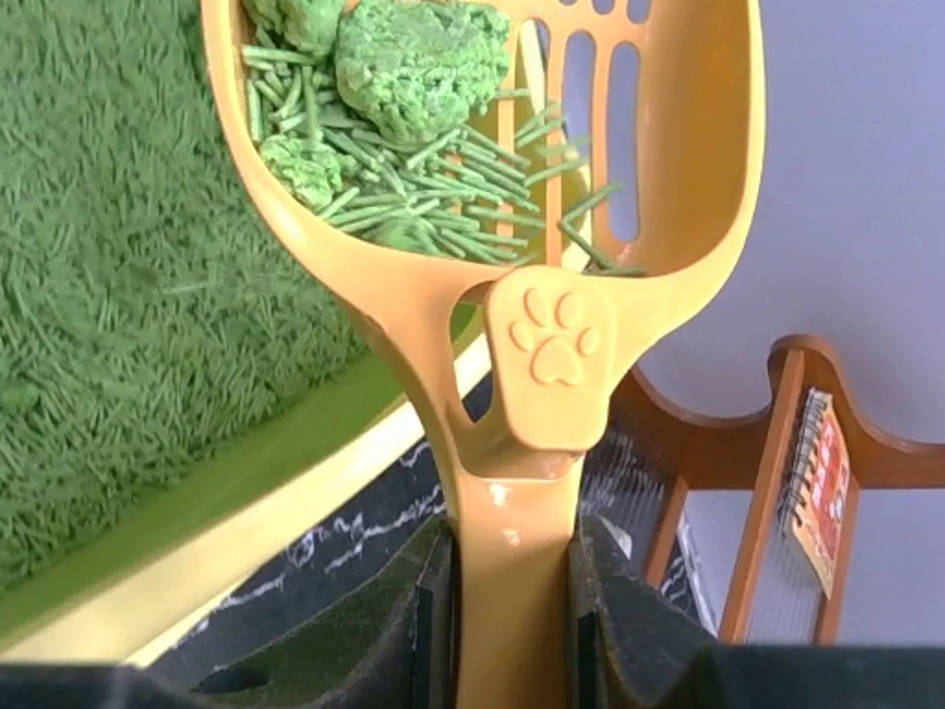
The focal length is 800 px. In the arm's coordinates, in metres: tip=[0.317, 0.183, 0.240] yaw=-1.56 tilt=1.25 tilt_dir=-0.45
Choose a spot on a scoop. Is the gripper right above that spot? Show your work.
Scoop: pixel (573, 322)
Going straight down, the gripper lands at: (210, 540)
Offset right in the image ≈ -0.026 m (measured parallel to the ground, though from here the point appears right of the landing spot)
Offset up in the image ≈ 0.028 m
Image right, in the arm's axes = (cos(yaw), sin(yaw)) = (cos(-1.56), sin(-1.56)) = (0.011, -1.000)
Image up, in the arm's axes = (-sin(yaw), cos(yaw)) = (1.000, 0.011)
Move = offset right × image right + offset up × image up = -0.026 × (0.011, -1.000) + 0.028 × (1.000, 0.011) = (0.028, 0.026) m
Goal = tip + move = (0.317, 0.183) + (0.028, 0.026) = (0.345, 0.209) m
Length of the move = √(0.028² + 0.026²) = 0.038 m
Lined up (within 0.02 m)? 0.038 ≥ 0.02, so no
